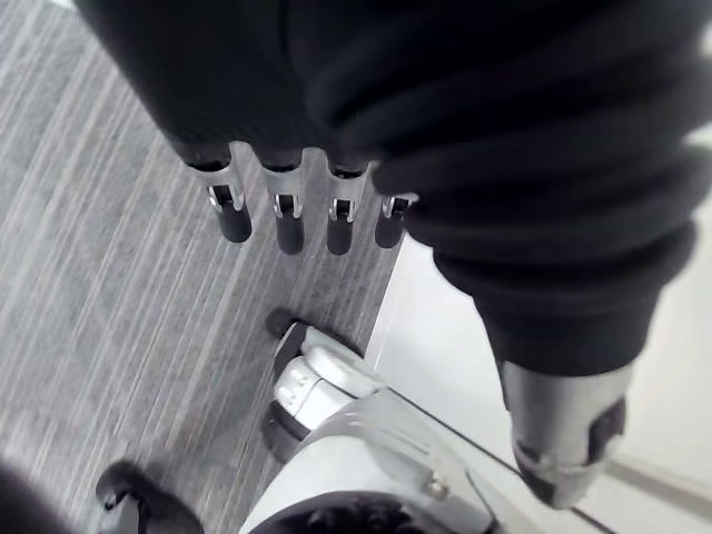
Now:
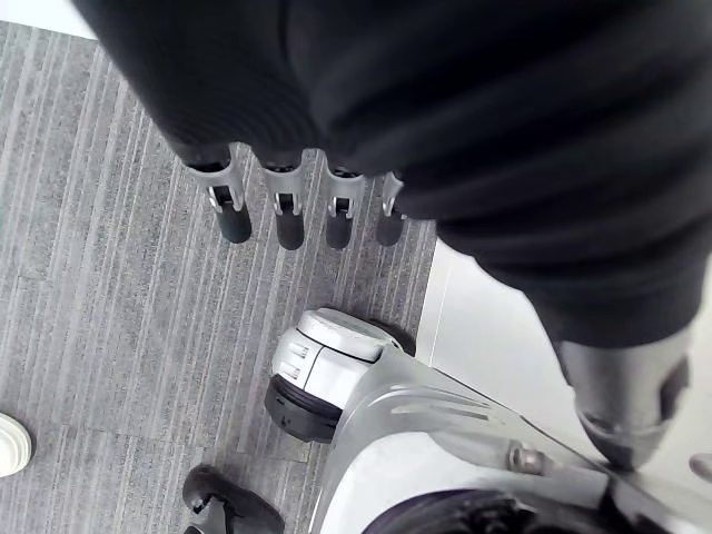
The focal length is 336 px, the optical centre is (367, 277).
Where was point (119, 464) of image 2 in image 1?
[34, 448]
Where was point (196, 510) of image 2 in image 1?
[108, 507]
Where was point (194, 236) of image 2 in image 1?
[158, 219]
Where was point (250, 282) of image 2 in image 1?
[208, 273]
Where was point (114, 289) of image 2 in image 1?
[63, 261]
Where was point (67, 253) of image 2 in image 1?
[23, 217]
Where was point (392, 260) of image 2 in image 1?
[352, 273]
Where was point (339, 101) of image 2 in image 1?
on the gripper
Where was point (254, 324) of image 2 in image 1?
[205, 316]
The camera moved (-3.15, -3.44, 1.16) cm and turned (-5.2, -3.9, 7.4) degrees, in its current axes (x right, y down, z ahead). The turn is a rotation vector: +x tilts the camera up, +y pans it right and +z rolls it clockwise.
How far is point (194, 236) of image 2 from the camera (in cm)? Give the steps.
In image 1: (158, 219)
Lens distortion: small
Without the rotation = (158, 219) rotated by (5.2, 3.9, -7.4) degrees = (178, 216)
Parallax in y = 216 - 236 = -20 px
Pixels from centre = 216 - 277 = -61 px
Depth = (focal length × move down - pixels from centre × move ahead) / parallax = (336 × (-3.44) - (-61) × 1.16) / (-20) = (-1155.84 - (-70.76)) / (-20) = -1085.08 / (-20) = 54.3 cm
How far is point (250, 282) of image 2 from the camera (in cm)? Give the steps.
In image 1: (208, 273)
Lens distortion: small
Without the rotation = (208, 273) rotated by (5.2, 3.9, -7.4) degrees = (234, 262)
Parallax in y = 262 - 282 = -20 px
Pixels from centre = 262 - 277 = -15 px
Depth = (focal length × move down - pixels from centre × move ahead) / parallax = (336 × (-3.44) - (-15) × 1.16) / (-20) = (-1155.84 - (-17.4)) / (-20) = -1138.44 / (-20) = 56.9 cm
